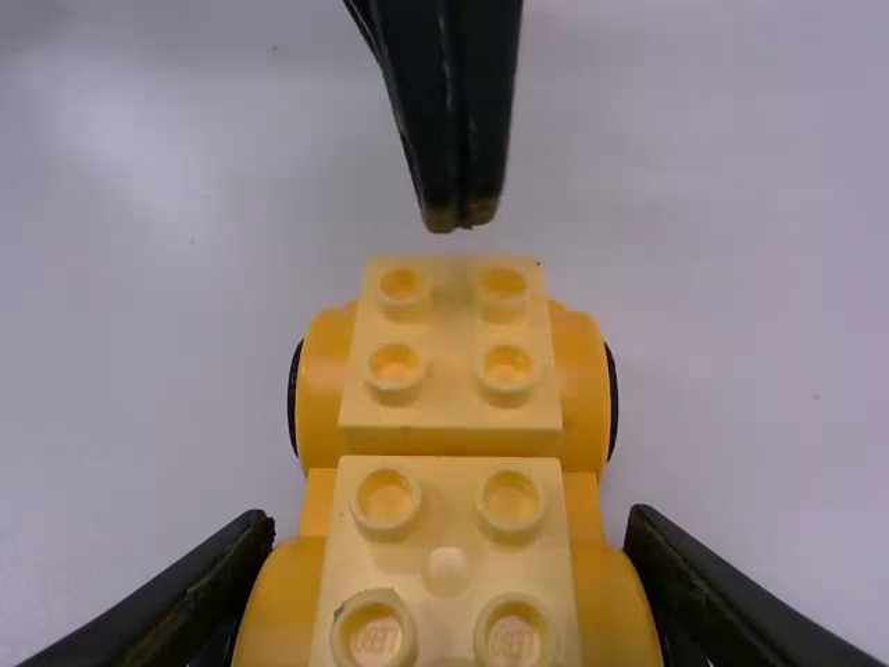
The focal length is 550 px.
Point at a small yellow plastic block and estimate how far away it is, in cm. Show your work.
Position in the image: (446, 570)
Endpoints: (324, 561), (570, 561)
Size in pixels = 570 − 324 = 246 px
Real size ≈ 3.3 cm
Depth = focal length × real size ÷ size in pixels = 550 × 3.3 ÷ 246 = 7.4 cm
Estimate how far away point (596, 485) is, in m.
0.098
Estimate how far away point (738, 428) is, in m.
0.124
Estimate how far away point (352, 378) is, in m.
0.085
